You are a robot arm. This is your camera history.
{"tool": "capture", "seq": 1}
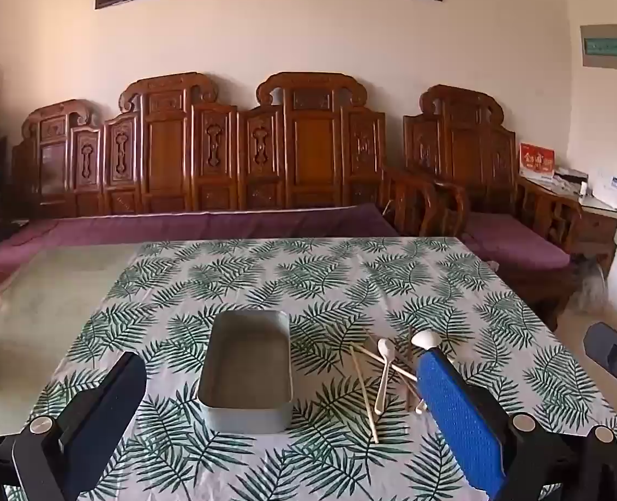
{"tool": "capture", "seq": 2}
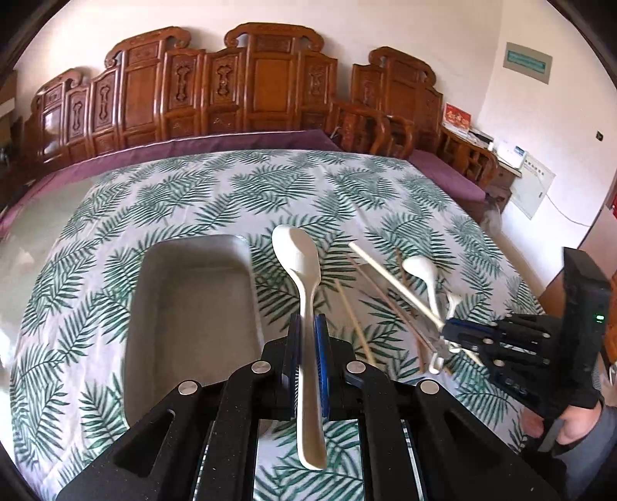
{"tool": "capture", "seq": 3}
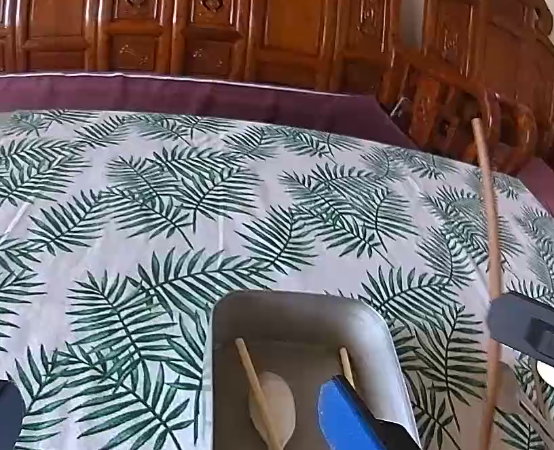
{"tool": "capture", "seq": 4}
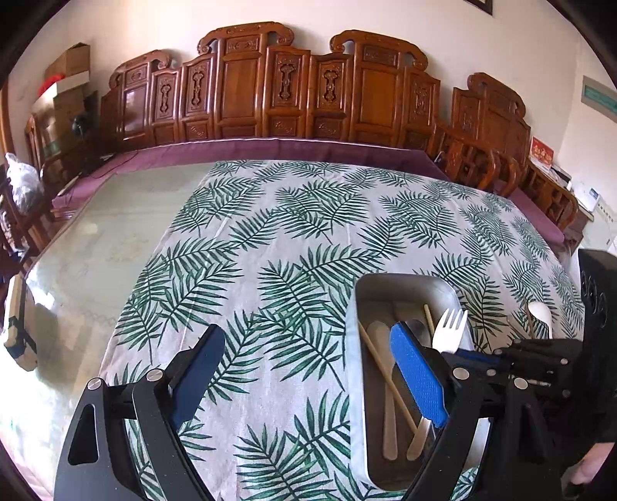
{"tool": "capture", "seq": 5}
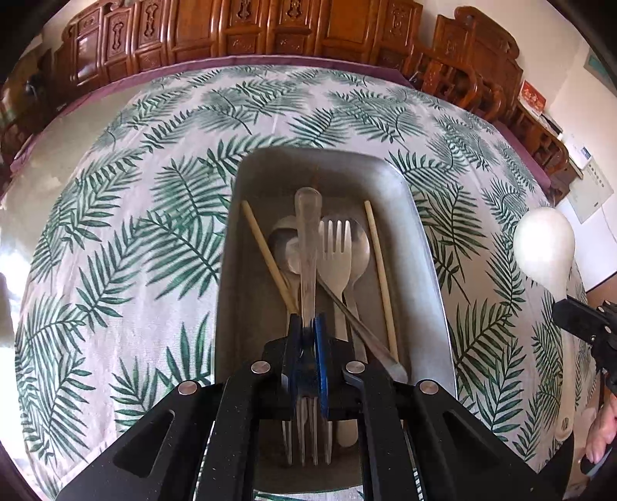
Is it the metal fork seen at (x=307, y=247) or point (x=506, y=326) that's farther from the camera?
Of the metal fork seen at (x=307, y=247) and point (x=506, y=326), the one farther from the camera is point (x=506, y=326).
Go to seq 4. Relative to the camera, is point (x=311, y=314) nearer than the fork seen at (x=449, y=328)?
No
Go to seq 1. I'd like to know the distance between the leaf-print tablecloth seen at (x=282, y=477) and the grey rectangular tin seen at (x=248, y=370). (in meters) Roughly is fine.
The Euclidean distance from the leaf-print tablecloth seen at (x=282, y=477) to the grey rectangular tin seen at (x=248, y=370) measures 0.2 m.
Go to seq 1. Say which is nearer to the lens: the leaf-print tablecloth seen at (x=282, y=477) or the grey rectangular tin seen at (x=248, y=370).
Looking at the leaf-print tablecloth seen at (x=282, y=477) and the grey rectangular tin seen at (x=248, y=370), what sits nearer the lens is the leaf-print tablecloth.
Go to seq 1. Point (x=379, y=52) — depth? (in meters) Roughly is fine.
From where the picture was taken, point (x=379, y=52) is about 1.4 m away.
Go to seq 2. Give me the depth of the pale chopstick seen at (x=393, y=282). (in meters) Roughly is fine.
The range from the camera to the pale chopstick seen at (x=393, y=282) is 0.3 m.
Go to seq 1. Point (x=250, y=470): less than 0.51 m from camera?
Yes
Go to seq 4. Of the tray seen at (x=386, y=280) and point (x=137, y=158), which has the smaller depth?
Weighing the tray seen at (x=386, y=280) against point (x=137, y=158) for camera distance, the nearer is the tray seen at (x=386, y=280).
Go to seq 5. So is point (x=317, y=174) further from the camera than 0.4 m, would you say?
No
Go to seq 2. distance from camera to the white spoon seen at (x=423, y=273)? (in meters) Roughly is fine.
Relative to the camera, the white spoon seen at (x=423, y=273) sits at a depth of 0.3 m.
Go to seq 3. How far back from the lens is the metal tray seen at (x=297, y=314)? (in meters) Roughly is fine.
The distance from the camera to the metal tray seen at (x=297, y=314) is 0.3 m.
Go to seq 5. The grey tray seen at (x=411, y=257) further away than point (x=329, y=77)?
No
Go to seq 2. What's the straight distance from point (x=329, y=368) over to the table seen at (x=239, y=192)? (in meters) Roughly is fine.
The distance separating point (x=329, y=368) and the table seen at (x=239, y=192) is roughly 0.4 m.
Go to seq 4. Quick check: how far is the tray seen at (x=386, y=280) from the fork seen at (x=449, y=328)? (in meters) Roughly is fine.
The tray seen at (x=386, y=280) and the fork seen at (x=449, y=328) sit about 0.1 m from each other.
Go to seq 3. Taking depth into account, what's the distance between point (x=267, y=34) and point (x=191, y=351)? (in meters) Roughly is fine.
Measured point to point, point (x=267, y=34) and point (x=191, y=351) are 1.1 m apart.
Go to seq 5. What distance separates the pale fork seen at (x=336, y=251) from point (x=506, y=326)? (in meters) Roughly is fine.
The Euclidean distance from the pale fork seen at (x=336, y=251) to point (x=506, y=326) measures 0.2 m.
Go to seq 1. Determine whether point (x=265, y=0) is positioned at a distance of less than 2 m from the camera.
Yes
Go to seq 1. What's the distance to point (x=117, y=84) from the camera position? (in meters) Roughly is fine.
Point (x=117, y=84) is at a depth of 1.3 m.
